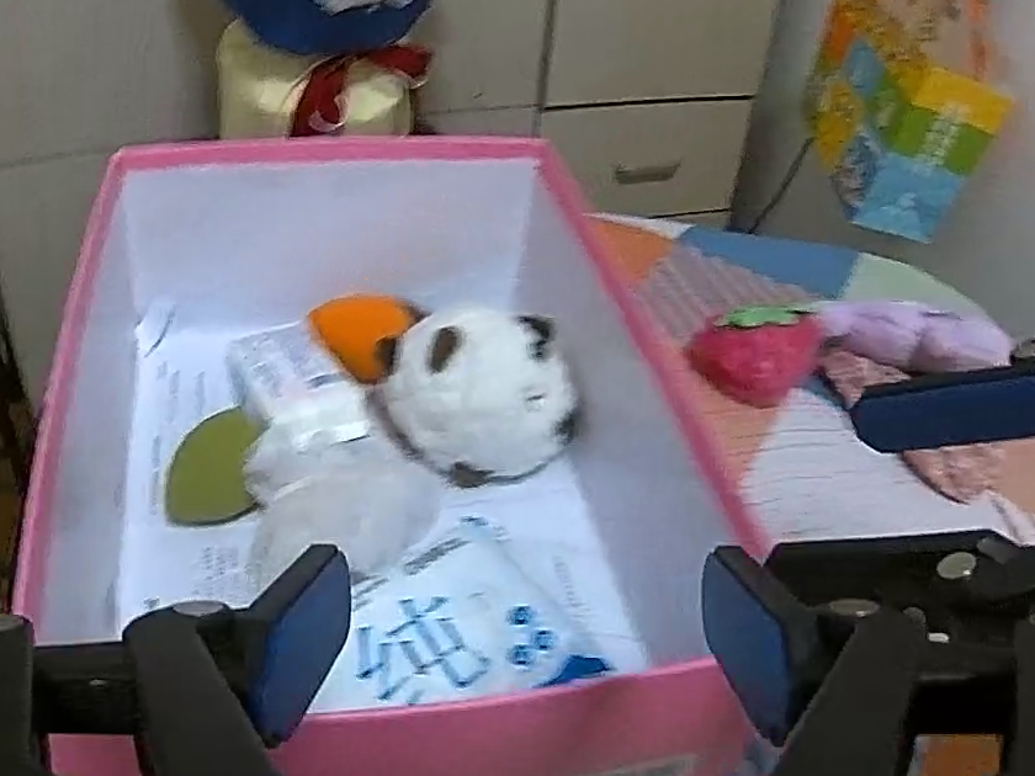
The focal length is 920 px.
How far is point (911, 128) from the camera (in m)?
0.82
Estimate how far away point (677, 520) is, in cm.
30.0
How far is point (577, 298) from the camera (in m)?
0.39
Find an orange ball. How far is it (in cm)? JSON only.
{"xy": [353, 327], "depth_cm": 40.7}
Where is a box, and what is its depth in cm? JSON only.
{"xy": [208, 243], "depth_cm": 41.6}
